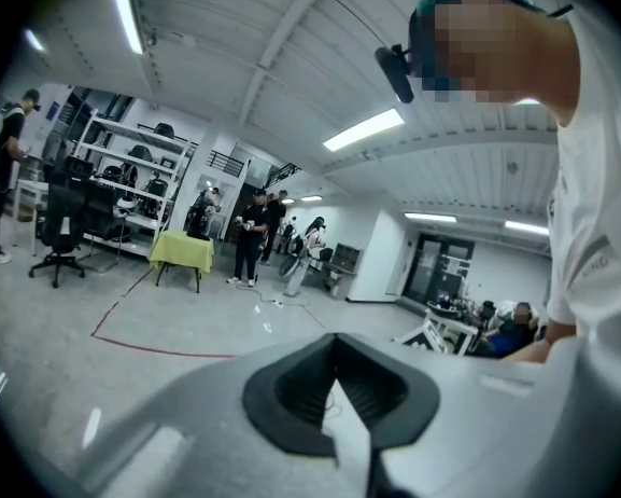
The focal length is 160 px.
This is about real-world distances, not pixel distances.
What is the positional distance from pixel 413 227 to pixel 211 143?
5.865 meters

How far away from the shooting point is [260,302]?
7.941 ft

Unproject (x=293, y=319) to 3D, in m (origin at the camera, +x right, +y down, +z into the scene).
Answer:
(-0.258, 1.009, 2.210)

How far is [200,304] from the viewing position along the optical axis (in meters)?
1.758

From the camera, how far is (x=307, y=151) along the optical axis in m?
3.386

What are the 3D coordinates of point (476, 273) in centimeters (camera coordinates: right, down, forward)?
(482.5, 67.9, 334.2)

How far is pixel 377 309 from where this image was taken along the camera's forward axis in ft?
12.358

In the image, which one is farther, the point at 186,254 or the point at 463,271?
the point at 463,271

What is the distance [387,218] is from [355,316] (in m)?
2.647

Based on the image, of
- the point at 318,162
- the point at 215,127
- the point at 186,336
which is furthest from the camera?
the point at 318,162

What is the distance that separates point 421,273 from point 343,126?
4.955 m

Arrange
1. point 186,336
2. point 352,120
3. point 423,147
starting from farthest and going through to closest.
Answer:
point 352,120, point 423,147, point 186,336

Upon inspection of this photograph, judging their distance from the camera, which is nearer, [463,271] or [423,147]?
[423,147]

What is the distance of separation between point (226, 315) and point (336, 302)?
2400 millimetres

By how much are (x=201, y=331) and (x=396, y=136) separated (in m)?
3.487

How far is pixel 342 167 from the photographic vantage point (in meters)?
3.216

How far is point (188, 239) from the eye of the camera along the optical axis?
184.7 centimetres

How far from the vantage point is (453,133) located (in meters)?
1.368

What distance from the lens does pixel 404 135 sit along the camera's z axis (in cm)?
188.7

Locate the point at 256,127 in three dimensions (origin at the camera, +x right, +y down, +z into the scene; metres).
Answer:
(-1.166, -2.531, 2.923)

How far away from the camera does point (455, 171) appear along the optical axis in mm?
1993

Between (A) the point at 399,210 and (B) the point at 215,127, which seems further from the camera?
(A) the point at 399,210

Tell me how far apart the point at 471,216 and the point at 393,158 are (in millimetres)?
2319
